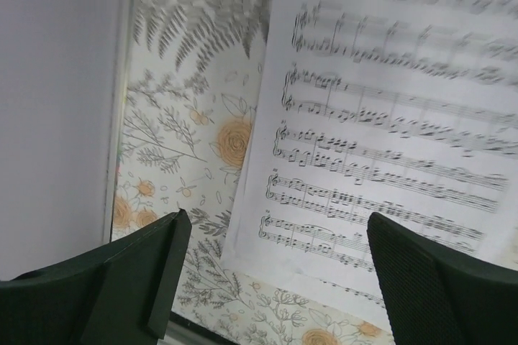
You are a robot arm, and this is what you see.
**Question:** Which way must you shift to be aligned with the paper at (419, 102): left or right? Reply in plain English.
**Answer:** To grasp the paper at (419, 102), the jaws have to slide right.

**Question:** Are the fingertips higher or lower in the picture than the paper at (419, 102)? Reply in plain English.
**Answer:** In the picture, the fingertips appear lower than the paper at (419, 102).

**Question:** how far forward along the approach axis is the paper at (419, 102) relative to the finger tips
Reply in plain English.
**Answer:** Measured along the approach axis, the fingertips are short of the paper at (419, 102) by 10 centimetres.

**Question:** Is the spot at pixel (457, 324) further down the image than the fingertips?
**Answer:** Yes.

